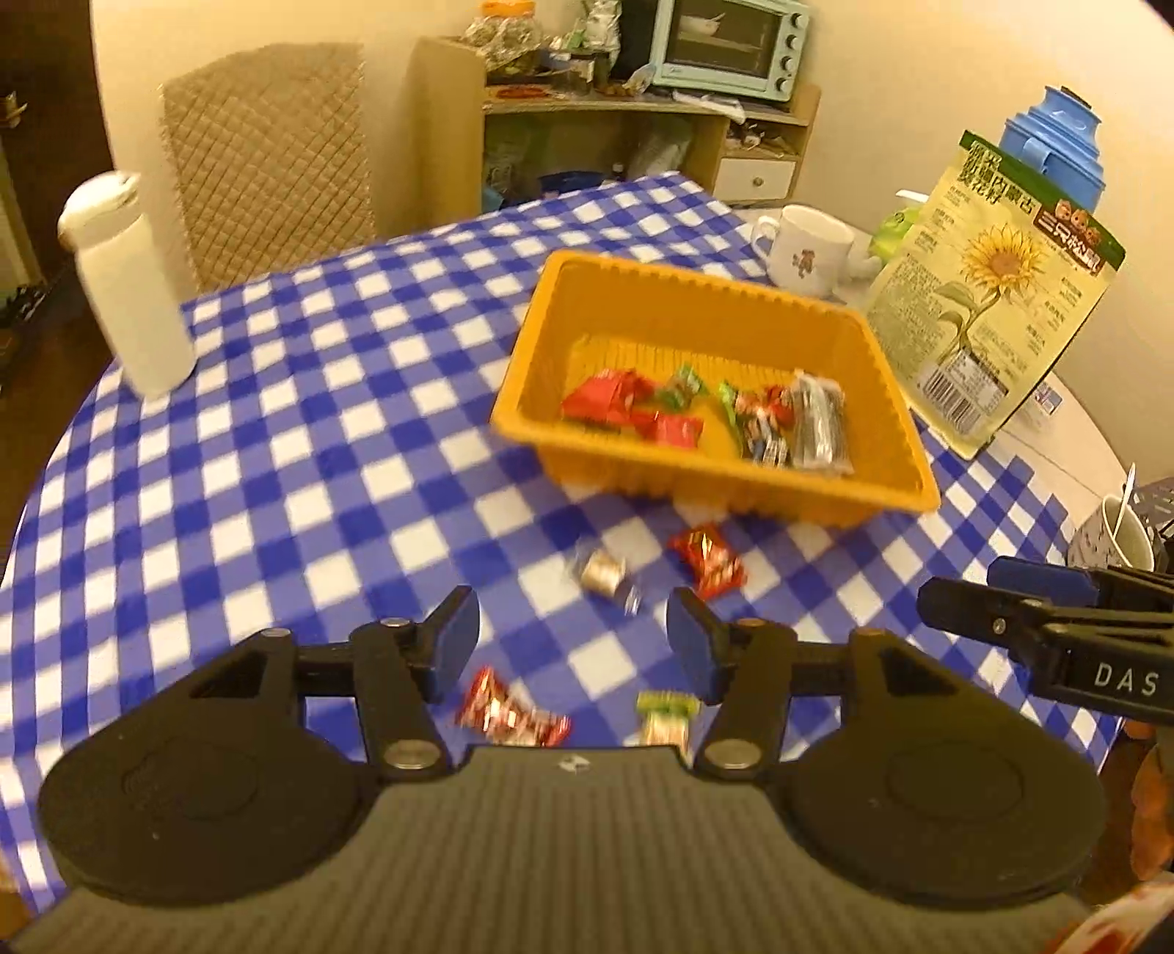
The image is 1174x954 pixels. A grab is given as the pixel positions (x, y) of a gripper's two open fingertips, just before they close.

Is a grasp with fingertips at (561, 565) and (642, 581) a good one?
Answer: Yes

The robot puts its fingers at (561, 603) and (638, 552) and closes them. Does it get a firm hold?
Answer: No

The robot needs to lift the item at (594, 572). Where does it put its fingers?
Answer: [[551, 568], [651, 585]]

